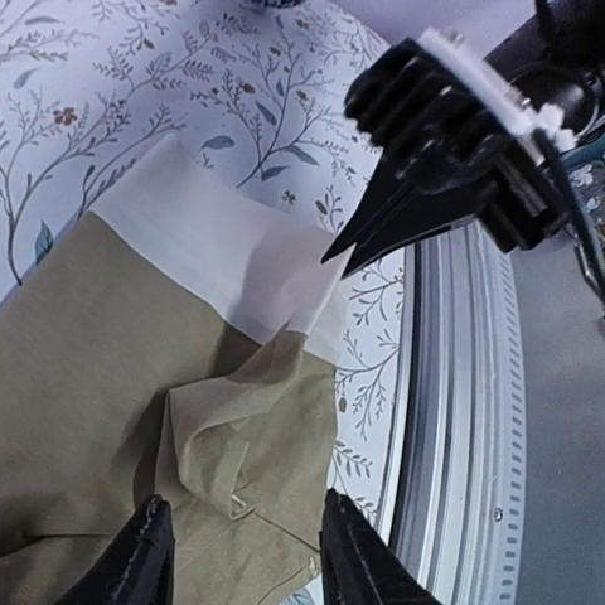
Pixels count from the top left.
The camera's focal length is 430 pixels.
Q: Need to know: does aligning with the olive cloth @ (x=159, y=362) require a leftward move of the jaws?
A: yes
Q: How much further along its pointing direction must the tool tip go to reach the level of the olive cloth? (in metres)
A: 0.083
